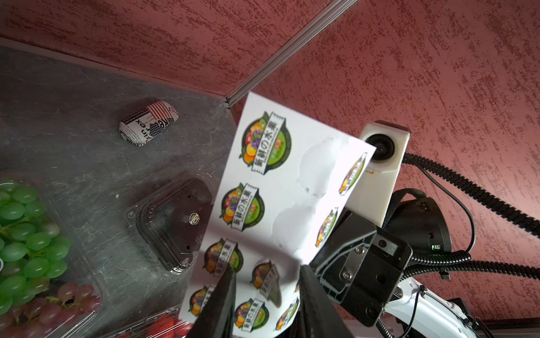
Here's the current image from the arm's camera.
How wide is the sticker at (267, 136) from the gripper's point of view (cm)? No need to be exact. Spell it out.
Two centimetres
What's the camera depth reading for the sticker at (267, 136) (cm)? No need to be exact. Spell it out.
Eight centimetres
